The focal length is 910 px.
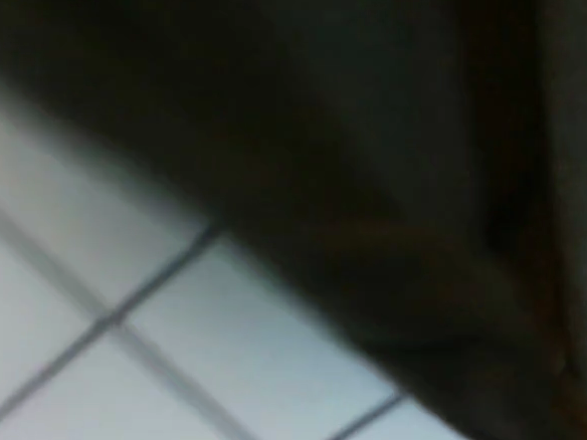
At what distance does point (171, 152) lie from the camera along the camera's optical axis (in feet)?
0.513

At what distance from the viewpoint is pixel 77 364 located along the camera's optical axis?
0.552 feet

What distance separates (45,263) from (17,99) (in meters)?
0.029

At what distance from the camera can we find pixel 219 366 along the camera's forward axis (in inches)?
6.69

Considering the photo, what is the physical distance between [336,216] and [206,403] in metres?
0.044

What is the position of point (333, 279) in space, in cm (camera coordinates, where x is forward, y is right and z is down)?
(16.4, 0.7, 1.1)

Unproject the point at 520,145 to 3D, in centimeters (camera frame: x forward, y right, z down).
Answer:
(16.8, 4.0, -1.3)

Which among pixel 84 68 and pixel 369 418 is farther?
pixel 369 418

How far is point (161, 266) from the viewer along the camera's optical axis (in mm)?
163

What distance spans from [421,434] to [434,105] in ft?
0.206

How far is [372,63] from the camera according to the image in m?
0.157

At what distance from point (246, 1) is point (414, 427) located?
0.280 feet

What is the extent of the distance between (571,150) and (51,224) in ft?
0.305

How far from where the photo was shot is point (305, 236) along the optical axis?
0.162 m

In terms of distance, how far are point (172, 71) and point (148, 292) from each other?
40 mm

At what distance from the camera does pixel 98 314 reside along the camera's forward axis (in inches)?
6.50

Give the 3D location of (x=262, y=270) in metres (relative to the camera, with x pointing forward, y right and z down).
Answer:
(0.164, -0.005, 0.009)

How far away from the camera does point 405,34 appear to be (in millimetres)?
157

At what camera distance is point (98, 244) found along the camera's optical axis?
0.161 meters
